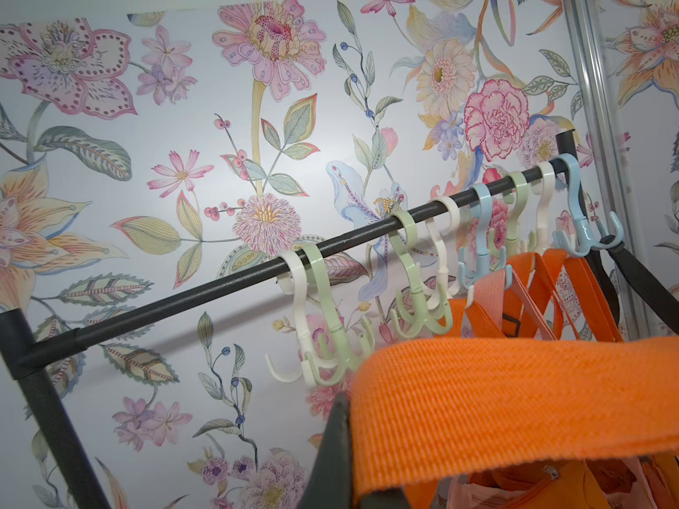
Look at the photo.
Along the viewing direction, how far away is the spot at pixel (377, 439)? A rough figure will do. 72 millimeters
From where the camera sits, does the spot at pixel (388, 48) lie nearer than the spot at pixel (140, 110)? Yes or no? no
Give me the range from the camera to the spot at pixel (33, 107). A rough figure will do. 382 millimeters
From this vantage point, how far off is the spot at pixel (192, 41)? A rough figure will do. 427 millimeters
How much distance separates the camera from the spot at pixel (189, 82)? A rough figure will do. 429 millimeters
Distance between the spot at pixel (33, 107) and the spot at pixel (377, 439) please
A rough figure will do. 551 millimeters
